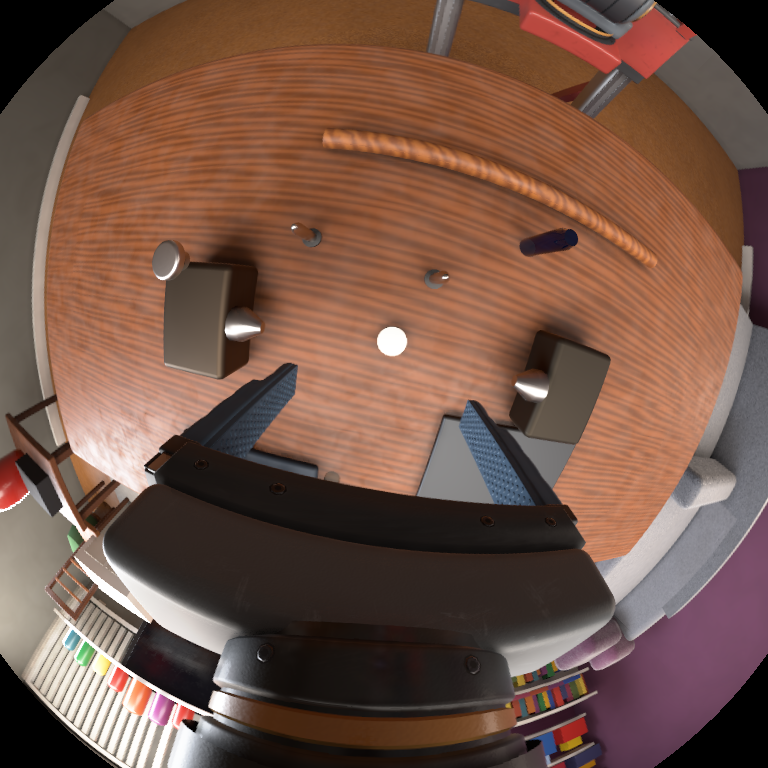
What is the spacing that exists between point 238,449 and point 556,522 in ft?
0.427

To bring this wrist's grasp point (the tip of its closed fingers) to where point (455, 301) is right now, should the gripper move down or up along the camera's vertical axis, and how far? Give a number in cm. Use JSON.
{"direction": "up", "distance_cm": 10.1}

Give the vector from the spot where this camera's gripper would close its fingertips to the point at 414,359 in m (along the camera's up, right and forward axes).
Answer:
(0.037, 0.037, 0.112)

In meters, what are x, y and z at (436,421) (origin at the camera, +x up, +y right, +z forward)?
(-0.047, 0.065, 0.345)

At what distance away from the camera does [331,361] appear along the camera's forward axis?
0.322 m

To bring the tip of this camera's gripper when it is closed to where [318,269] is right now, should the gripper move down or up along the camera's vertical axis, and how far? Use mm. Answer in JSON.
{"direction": "up", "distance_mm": 135}

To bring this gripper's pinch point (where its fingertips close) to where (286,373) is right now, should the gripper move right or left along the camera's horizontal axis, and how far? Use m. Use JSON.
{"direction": "left", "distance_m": 0.062}

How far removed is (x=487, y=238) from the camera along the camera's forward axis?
272 millimetres

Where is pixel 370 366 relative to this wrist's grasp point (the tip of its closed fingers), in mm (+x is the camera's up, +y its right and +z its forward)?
(30, -13, 115)

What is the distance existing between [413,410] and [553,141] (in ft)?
1.333

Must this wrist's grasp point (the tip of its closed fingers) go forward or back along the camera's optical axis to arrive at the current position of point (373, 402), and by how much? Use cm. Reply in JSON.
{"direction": "forward", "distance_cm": 13.0}

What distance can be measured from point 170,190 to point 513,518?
0.481 meters

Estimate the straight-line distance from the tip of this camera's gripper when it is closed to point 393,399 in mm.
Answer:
129

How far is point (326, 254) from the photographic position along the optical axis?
0.925 feet

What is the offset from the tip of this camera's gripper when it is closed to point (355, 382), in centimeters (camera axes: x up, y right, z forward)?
(1.1, -3.1, 12.2)

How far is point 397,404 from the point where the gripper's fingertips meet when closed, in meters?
0.132

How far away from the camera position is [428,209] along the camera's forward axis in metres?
0.264

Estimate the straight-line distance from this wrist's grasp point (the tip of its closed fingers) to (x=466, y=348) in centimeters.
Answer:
15.3

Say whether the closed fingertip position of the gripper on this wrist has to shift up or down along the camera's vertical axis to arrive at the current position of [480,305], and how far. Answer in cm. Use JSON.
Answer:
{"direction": "up", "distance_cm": 9.8}

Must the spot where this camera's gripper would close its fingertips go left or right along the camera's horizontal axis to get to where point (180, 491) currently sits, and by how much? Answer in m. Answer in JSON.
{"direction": "left", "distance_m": 0.051}
